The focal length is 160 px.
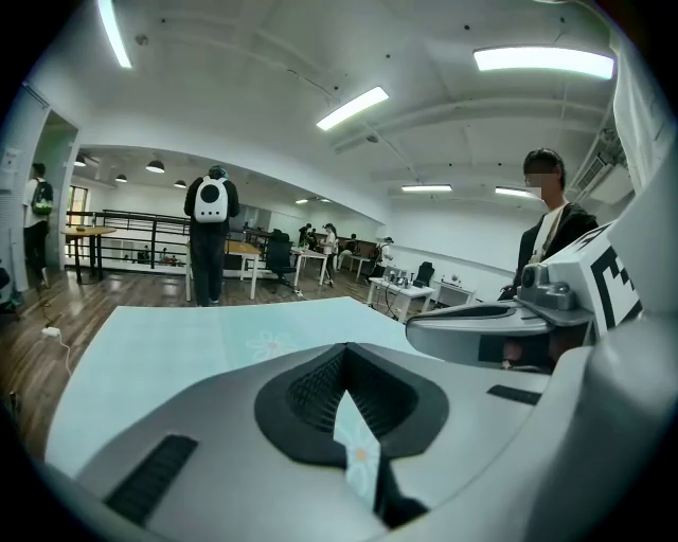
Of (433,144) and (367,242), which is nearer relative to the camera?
(433,144)

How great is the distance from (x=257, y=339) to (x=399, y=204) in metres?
5.619

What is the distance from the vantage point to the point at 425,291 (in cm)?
184.2

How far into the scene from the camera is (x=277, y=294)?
246.3 cm

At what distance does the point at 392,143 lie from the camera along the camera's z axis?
2.702 metres

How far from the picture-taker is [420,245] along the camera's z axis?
456.4 cm

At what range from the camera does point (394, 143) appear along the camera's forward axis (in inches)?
105.54

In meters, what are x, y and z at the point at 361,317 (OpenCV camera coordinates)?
(0.107, 0.248, 0.788)

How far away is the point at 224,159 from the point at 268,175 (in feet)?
2.764

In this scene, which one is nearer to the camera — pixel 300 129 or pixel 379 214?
pixel 300 129

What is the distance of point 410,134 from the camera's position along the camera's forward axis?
2.318m

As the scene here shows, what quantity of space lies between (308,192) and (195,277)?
9.120ft

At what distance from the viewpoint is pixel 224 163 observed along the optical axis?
2.070 m

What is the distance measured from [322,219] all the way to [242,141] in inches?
143.16

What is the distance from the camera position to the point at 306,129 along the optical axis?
265.3cm

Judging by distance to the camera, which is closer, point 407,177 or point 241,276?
point 241,276

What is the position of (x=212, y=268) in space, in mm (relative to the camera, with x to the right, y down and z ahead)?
(-1399, 2, 1476)
